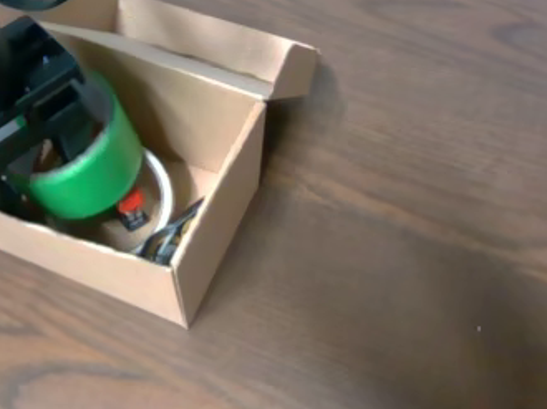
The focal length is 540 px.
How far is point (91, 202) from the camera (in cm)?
33.9
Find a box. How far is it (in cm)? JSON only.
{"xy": [196, 70], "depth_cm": 35.2}
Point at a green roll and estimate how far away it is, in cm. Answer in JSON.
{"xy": [78, 191], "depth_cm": 32.3}
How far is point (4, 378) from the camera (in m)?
0.366
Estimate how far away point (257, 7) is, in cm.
53.7
